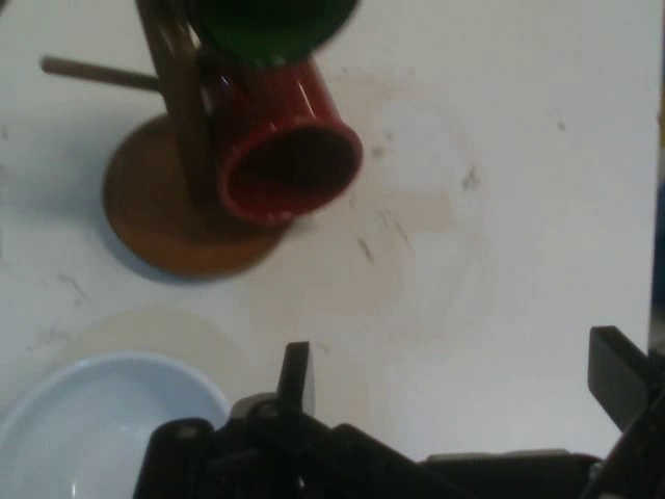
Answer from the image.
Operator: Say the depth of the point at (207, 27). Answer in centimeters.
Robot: Looks like 29.5 centimeters.
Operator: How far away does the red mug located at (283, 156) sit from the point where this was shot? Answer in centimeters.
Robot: It's 46.0 centimeters away.
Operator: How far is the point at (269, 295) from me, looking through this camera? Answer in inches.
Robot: The camera is 18.5 inches from the point at (269, 295).
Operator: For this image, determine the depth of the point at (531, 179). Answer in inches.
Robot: I'd say 21.0 inches.
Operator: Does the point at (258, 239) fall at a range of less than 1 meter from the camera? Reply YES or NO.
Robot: YES
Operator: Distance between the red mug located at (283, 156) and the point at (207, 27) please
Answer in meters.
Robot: Around 0.170 meters, point to point.
